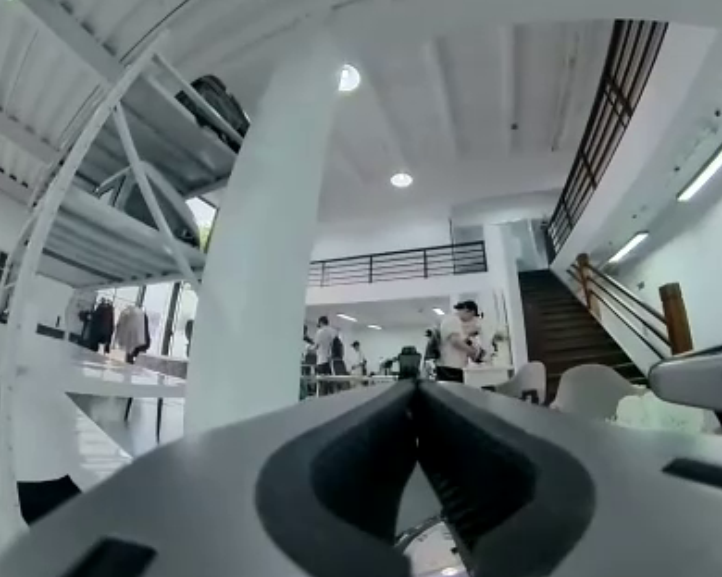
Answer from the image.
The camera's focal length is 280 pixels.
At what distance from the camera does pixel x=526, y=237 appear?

Roughly 5.69 metres.

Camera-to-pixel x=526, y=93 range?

Roughly 4.03 metres.

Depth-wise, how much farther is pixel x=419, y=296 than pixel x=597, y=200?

Looks like 3.36 metres.

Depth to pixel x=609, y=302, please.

2.98 metres.

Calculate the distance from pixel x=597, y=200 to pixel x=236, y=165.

Roughly 3.93 metres.

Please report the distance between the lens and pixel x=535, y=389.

It's 1.58 metres away.

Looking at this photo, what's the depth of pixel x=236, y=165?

Around 0.89 metres.

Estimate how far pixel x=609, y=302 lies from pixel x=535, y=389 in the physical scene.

approx 2.72 metres

